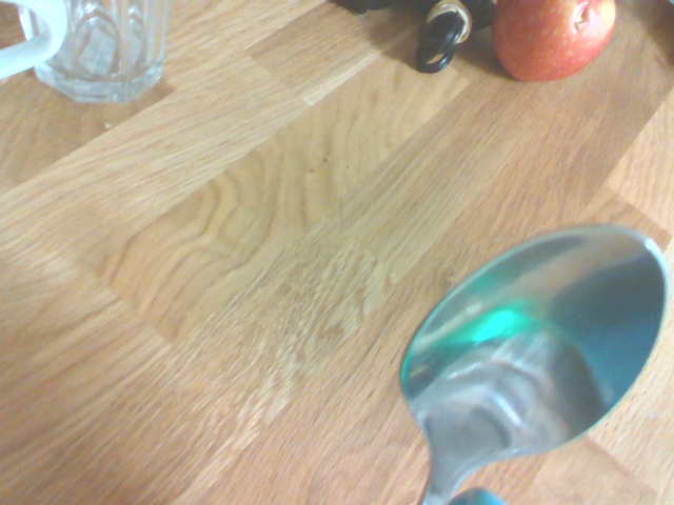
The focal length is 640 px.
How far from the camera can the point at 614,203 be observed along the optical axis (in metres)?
0.37

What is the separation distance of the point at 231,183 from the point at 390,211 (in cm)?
8.0

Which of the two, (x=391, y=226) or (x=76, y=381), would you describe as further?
(x=391, y=226)

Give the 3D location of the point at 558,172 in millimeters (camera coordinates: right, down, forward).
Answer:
(127, -43, 369)

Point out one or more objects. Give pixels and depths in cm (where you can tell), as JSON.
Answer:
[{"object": "spoon", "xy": [532, 341]}, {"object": "apple", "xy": [553, 32], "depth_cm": 36.3}]

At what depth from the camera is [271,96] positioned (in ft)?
1.11

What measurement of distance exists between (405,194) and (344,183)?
0.108ft

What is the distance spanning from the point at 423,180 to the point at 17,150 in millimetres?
194

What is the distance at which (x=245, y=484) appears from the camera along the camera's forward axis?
0.24 metres

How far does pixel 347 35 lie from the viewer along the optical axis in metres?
0.38

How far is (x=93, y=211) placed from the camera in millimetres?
276

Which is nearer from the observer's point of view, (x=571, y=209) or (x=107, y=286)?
(x=107, y=286)

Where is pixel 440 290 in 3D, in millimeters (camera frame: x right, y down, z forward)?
(49, 21, 304)

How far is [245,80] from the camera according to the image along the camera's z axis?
0.34m

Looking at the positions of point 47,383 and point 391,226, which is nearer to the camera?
point 47,383

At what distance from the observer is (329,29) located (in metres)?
0.38

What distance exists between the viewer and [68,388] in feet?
0.78

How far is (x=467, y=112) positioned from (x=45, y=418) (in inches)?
10.61
